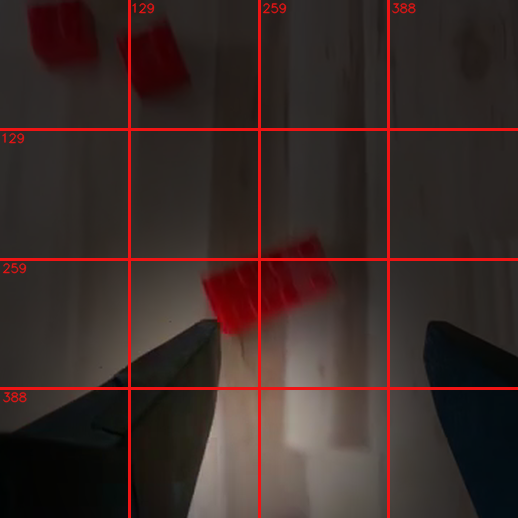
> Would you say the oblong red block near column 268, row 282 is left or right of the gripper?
For the oblong red block near column 268, row 282, it's left.
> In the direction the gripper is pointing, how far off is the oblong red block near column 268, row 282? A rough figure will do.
Estimated 127 mm.
